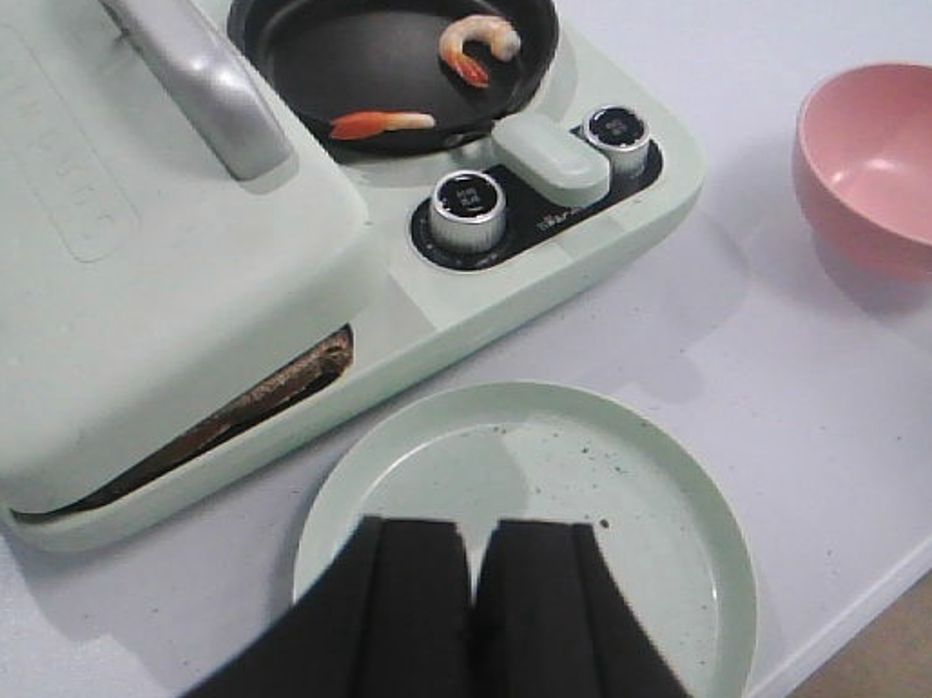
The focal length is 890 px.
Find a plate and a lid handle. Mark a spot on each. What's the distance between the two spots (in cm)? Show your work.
Plate: pixel (470, 457), depth ≈ 40.4 cm
Lid handle: pixel (196, 64), depth ≈ 30.1 cm
Difference in the image plane ≈ 16.7 cm
Depth difference = 40.4 - 30.1 = 10.3 cm
Straight-line distance = √(difference in the image plane² + depth difference²) = √(16.7² + 10.3²) = 19.6 cm
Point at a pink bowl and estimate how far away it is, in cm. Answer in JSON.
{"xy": [925, 173], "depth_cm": 49.3}
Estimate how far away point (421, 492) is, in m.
0.39
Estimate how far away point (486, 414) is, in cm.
41.1
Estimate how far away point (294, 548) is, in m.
0.38
